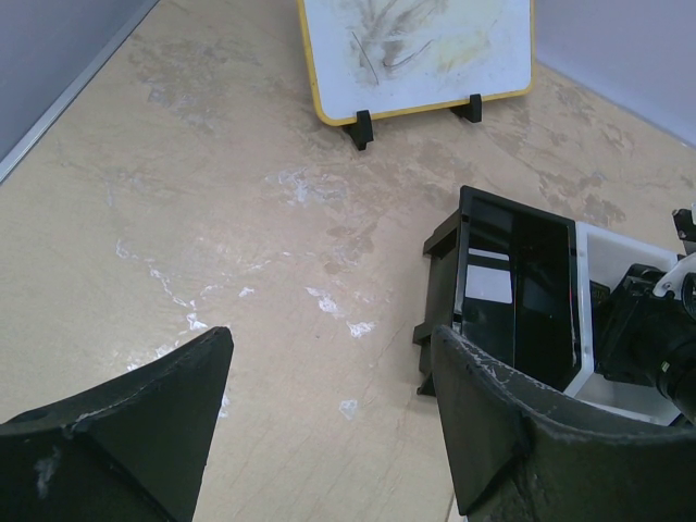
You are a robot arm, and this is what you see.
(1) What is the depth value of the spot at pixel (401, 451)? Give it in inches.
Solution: about 14.2 inches
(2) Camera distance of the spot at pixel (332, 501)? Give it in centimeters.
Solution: about 33.2 centimeters
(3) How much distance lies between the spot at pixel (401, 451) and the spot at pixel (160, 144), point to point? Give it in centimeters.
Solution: about 35.4 centimeters
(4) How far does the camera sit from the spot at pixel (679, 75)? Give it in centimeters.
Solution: about 56.7 centimeters
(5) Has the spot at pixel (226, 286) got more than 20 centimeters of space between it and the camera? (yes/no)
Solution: yes
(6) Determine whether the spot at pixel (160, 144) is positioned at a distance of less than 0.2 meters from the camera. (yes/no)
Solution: no
